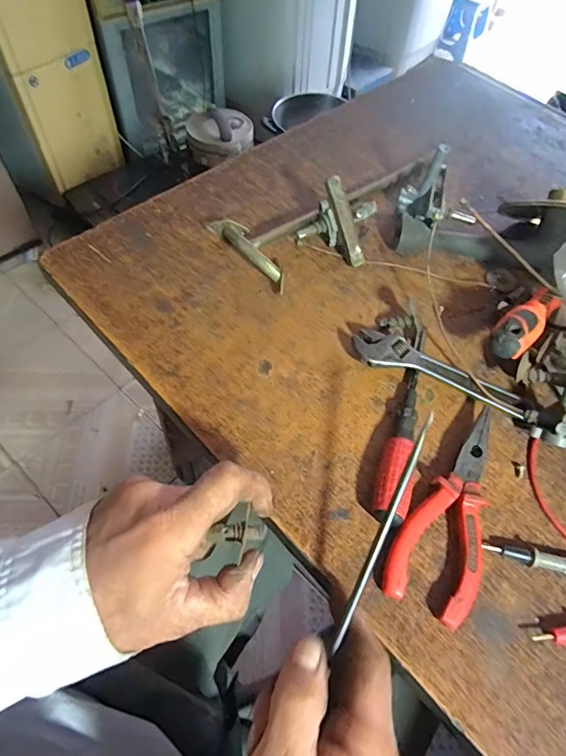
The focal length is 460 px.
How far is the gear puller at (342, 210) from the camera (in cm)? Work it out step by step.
Edges: (218, 235), (448, 149)
True size across the line of sight ≈ 22.0 cm
Size in pixels = √((448 − 218)² + (235 − 149)²) = 246 px
Distance from the camera = focal length × true size / size in pixels = 460 × 22.0 / 246 = 41.1 cm
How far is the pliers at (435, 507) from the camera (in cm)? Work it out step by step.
Edges: (487, 406), (391, 599)
True size across the line of sight ≈ 14.2 cm
Size in pixels = √((487 − 391)² + (599 − 406)²) = 216 px
Distance from the camera = focal length × true size / size in pixels = 460 × 14.2 / 216 = 30.2 cm
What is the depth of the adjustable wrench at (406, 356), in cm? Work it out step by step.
Edges: (353, 344), (538, 413)
True size across the line of sight ≈ 15.1 cm
Size in pixels = √((538 − 353)² + (413 − 344)²) = 197 px
Distance from the camera = focal length × true size / size in pixels = 460 × 15.1 / 197 = 35.3 cm
